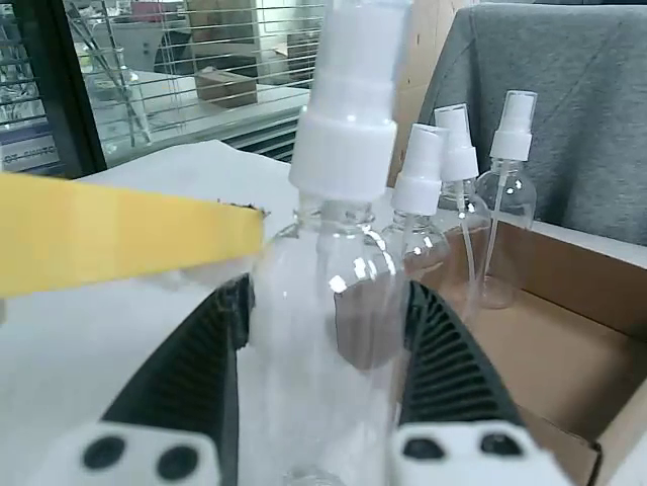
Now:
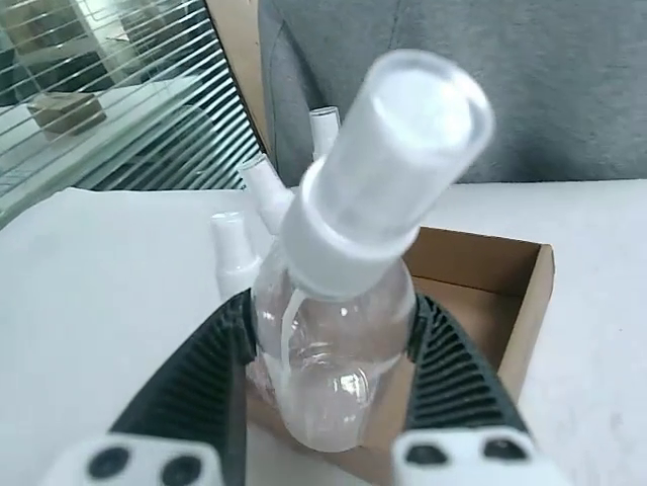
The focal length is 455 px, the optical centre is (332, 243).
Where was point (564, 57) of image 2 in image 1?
out of view
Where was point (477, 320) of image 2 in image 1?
[603, 352]
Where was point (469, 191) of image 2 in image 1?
[608, 248]
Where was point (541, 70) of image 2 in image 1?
out of view
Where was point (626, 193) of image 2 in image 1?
out of view
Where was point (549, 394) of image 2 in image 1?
out of view
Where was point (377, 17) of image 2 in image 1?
[572, 52]
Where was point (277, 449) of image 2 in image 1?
hidden
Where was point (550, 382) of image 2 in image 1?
out of view
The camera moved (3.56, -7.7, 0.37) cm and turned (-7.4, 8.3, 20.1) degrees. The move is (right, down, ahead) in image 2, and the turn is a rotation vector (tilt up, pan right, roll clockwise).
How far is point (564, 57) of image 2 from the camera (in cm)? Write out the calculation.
In image 1: out of view, so can't triangulate
Estimated depth ≈ 34.7 cm
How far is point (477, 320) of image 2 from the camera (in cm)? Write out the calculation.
In image 1: (603, 352)
Lens distortion: small
Corrected for the turn = (603, 352) rotated by (7.4, -8.3, -20.1) degrees = (528, 207)
Disparity in y = 207 − 320 = -113 px
Pixels from centre = 207 − 243 = -36 px
Depth = (focal length × move down − pixels from centre × move ahead) / disparity = (455 × (-7.7) − (-36) × 0.37) / (-113) = (-3503.5 − (-13.32)) / (-113) = -3490.18 / (-113) = 30.9 cm
